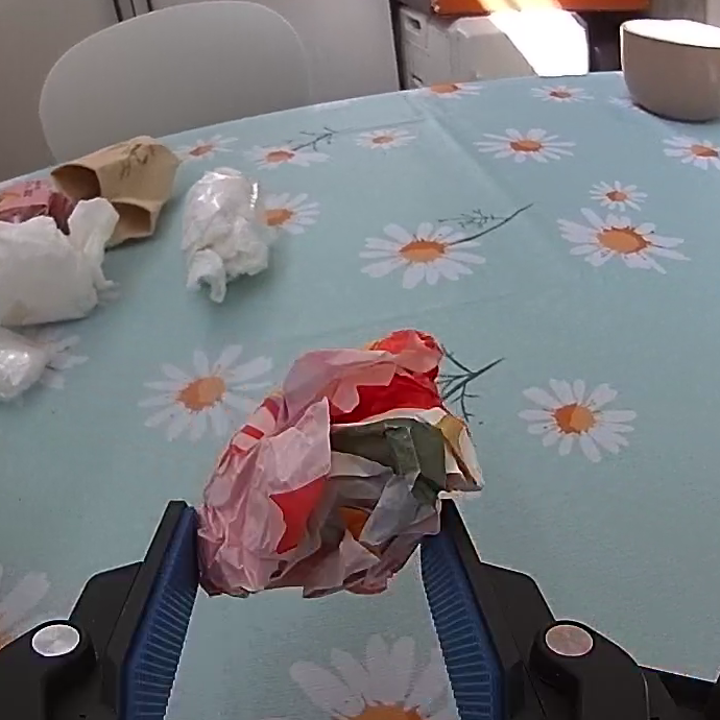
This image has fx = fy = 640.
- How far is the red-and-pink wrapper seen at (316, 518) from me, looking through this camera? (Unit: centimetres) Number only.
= 10.5
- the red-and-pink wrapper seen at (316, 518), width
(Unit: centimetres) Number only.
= 5.0
